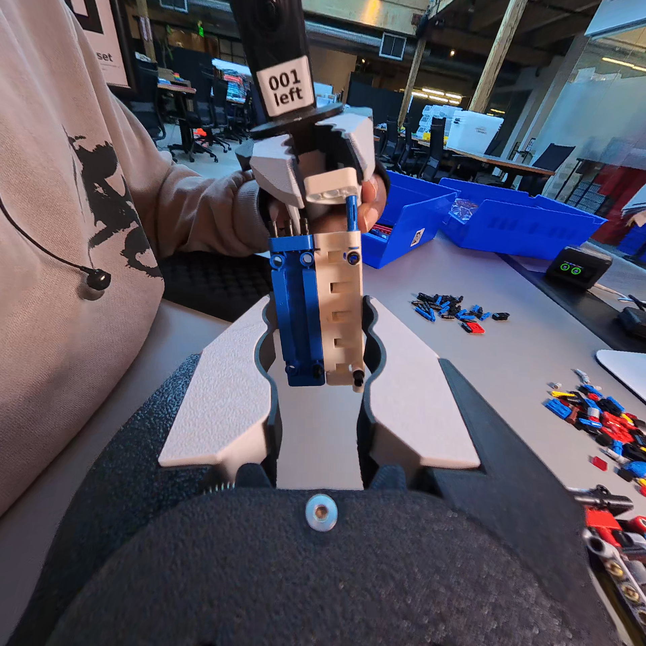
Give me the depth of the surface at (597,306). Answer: 45.8 centimetres
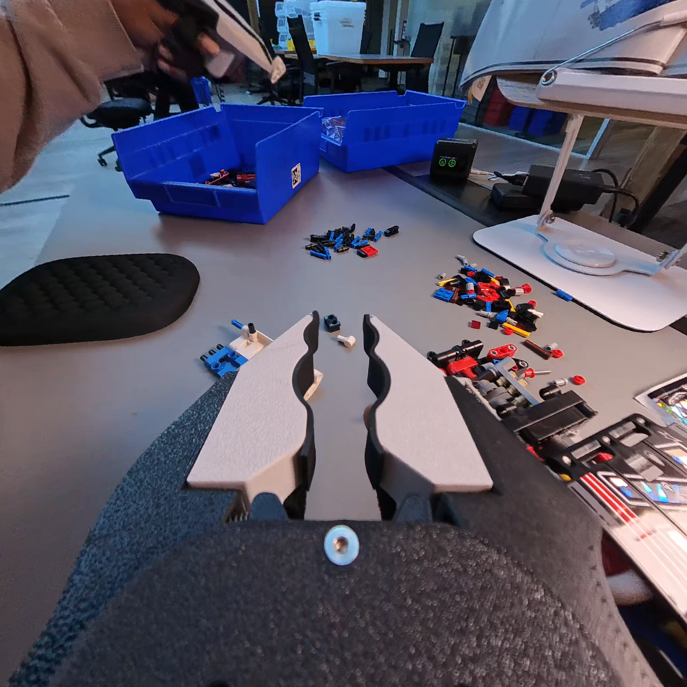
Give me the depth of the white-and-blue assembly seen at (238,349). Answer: 24.5 centimetres
